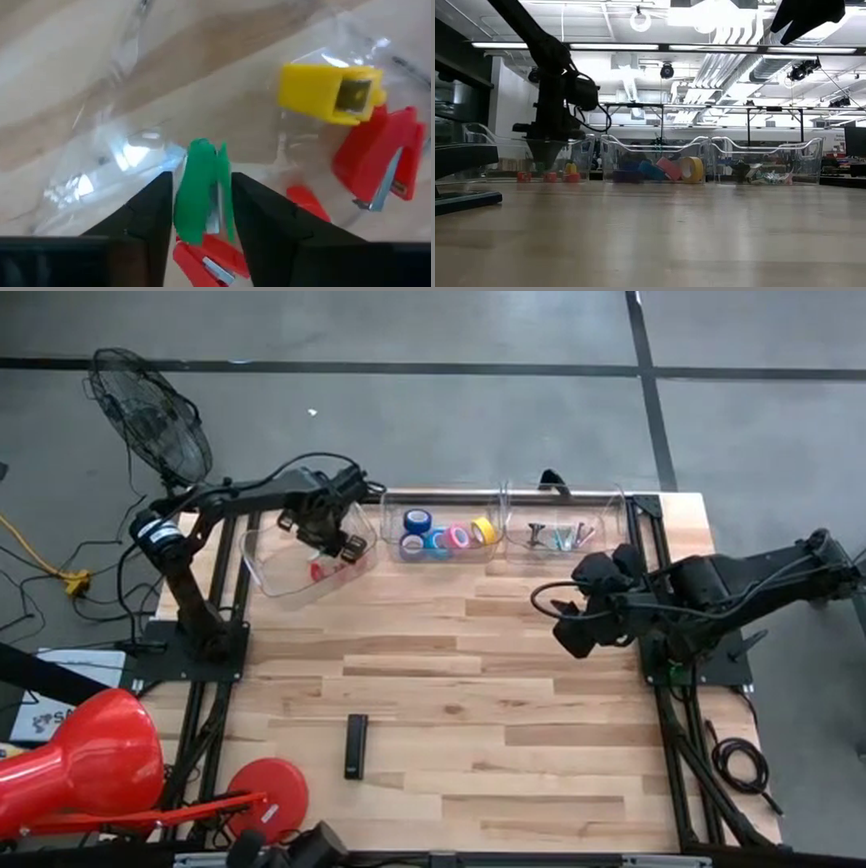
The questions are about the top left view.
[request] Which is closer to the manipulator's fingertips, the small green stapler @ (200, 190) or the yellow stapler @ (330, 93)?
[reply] the small green stapler
